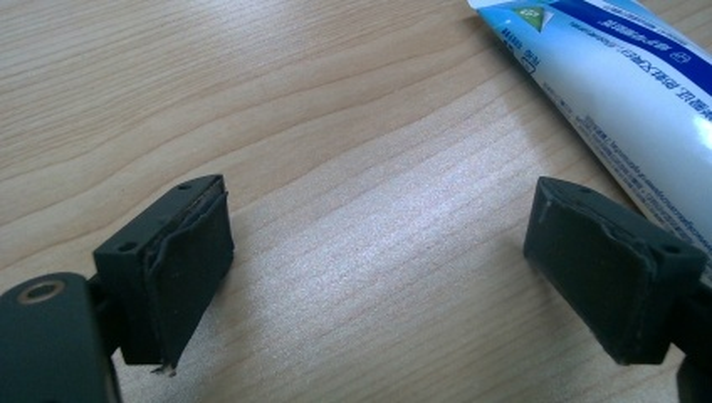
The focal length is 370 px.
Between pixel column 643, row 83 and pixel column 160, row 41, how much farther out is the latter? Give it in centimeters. 3.5 cm
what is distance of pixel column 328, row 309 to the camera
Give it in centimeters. 9.6 cm
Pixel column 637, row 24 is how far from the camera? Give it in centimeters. 11.5 cm
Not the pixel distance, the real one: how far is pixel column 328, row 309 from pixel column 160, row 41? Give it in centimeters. 11.6 cm
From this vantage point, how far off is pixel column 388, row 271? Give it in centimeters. 10.1 cm
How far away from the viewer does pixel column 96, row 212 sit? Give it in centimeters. 10.6 cm
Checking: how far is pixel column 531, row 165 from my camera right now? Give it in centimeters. 11.6 cm
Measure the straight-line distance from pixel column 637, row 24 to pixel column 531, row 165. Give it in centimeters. 5.6 cm
